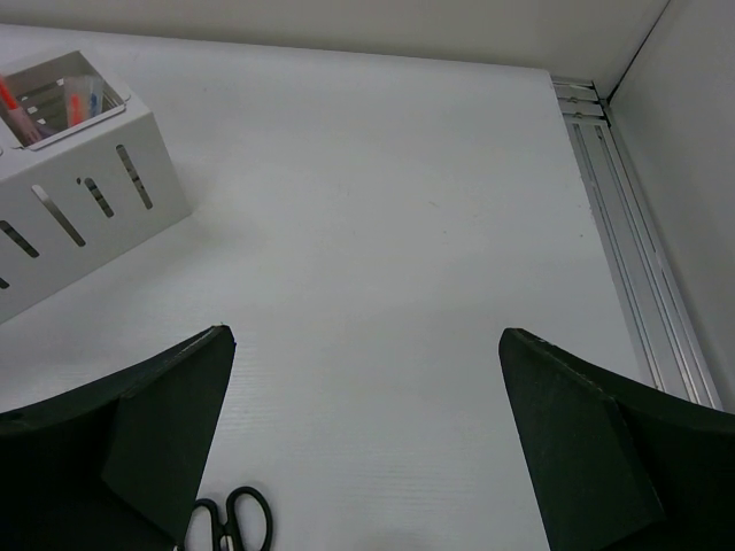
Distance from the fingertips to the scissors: 9.5 in.
